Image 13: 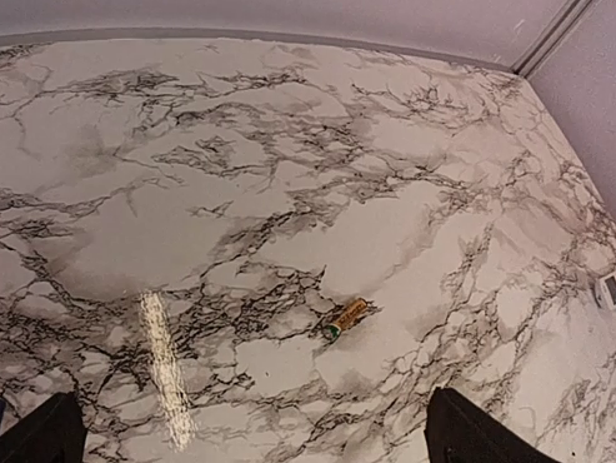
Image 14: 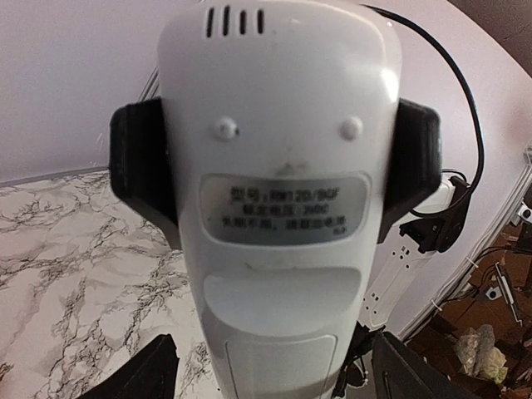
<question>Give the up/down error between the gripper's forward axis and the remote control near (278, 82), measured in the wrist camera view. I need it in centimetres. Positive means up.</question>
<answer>9</answer>
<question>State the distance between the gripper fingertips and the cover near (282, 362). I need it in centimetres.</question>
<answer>3</answer>
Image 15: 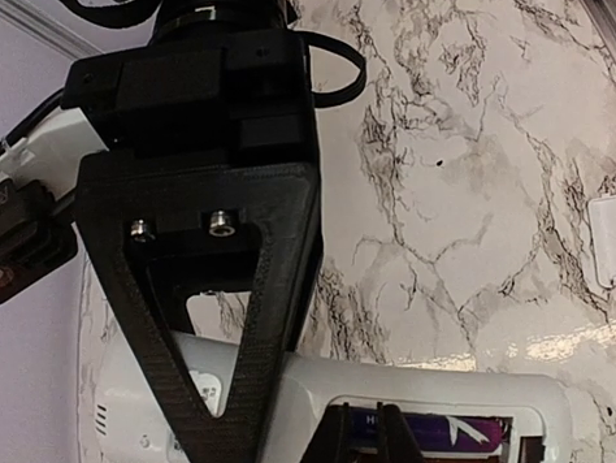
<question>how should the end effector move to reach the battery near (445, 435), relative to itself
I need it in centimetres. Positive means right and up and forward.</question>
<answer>(2, -1, 0)</answer>
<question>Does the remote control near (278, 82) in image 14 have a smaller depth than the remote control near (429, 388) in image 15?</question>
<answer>Yes.</answer>
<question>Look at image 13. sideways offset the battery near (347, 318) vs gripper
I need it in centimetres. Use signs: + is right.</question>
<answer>7</answer>
